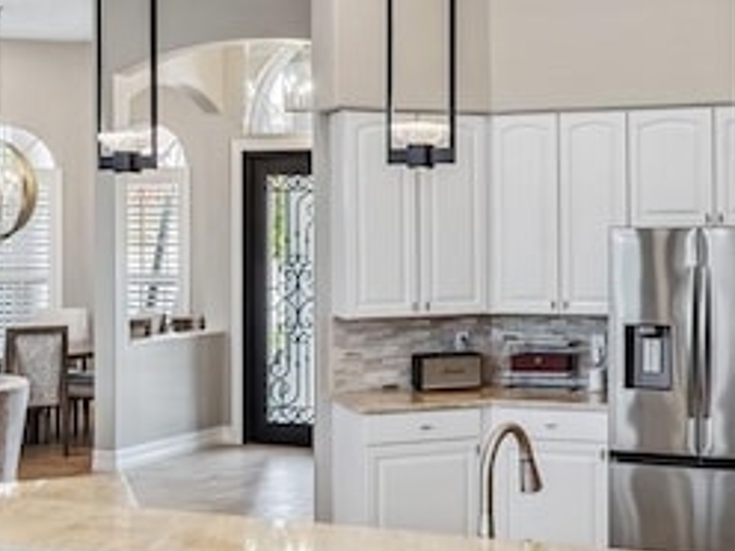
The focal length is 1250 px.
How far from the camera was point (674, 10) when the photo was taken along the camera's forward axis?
19.0ft

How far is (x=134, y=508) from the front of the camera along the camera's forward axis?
3.30 m

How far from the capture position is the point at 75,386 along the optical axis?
35.1ft

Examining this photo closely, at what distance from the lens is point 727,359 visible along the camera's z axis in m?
5.21

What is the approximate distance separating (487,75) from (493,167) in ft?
1.51

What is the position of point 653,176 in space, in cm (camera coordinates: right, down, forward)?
(135, -47, 583)

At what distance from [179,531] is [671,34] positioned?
3864 mm

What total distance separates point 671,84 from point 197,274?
565 centimetres

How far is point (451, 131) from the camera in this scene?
6047 millimetres

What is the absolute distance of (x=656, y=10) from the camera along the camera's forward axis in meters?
5.84

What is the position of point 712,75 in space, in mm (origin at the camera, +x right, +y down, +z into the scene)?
(1603, -937, 5675)

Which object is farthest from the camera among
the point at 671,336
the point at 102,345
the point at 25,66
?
the point at 25,66

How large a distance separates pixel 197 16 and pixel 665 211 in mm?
3934

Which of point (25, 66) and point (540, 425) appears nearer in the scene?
point (540, 425)

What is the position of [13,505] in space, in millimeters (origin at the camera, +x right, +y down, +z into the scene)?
(-837, 554, 3255)

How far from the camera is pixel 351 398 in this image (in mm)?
6071

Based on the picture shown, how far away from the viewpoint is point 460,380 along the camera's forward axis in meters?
6.20

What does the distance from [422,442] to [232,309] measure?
465 centimetres

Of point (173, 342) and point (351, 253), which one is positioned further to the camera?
point (173, 342)

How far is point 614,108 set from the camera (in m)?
5.94

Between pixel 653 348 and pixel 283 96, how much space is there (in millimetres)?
5605

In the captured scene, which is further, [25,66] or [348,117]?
[25,66]

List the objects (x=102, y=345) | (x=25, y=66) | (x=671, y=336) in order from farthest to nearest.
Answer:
(x=25, y=66)
(x=102, y=345)
(x=671, y=336)
